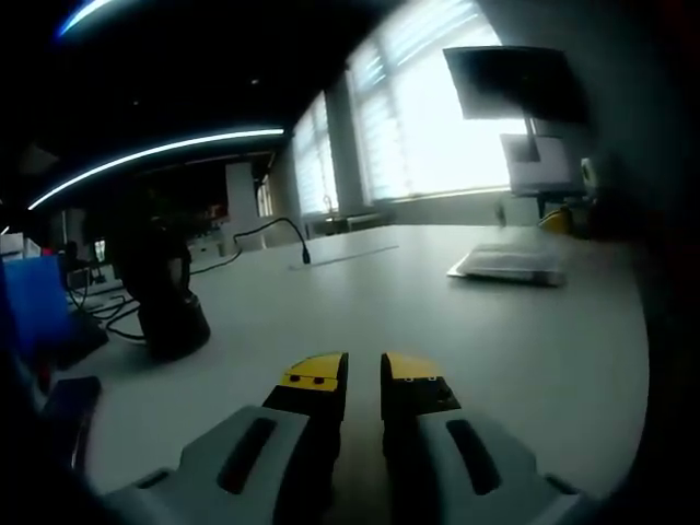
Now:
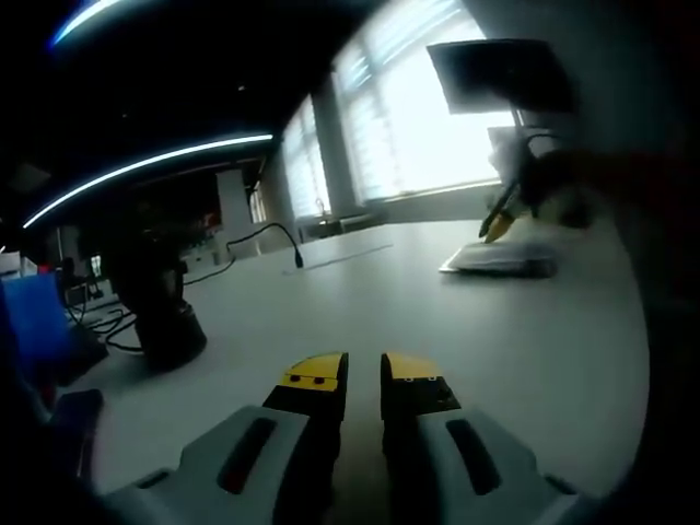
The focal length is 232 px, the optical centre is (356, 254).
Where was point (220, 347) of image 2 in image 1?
[223, 339]
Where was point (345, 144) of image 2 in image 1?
[355, 143]
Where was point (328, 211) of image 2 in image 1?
[336, 209]
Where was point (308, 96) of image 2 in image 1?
[322, 93]
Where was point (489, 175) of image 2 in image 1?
[499, 182]
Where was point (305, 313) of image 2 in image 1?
[311, 309]
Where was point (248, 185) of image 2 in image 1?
[257, 178]
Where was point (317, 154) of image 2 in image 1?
[328, 151]
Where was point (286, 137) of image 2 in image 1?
[296, 132]
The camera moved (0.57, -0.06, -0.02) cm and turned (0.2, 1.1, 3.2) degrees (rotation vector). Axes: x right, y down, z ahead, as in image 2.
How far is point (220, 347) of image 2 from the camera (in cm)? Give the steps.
Same point in image 1: (223, 339)
Lens distortion: too large to triangulate
Depth by eye ≈ 21.4 cm
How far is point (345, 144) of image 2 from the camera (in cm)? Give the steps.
Same point in image 1: (355, 143)
Lens distortion: too large to triangulate
Depth by eye ≈ 224.9 cm
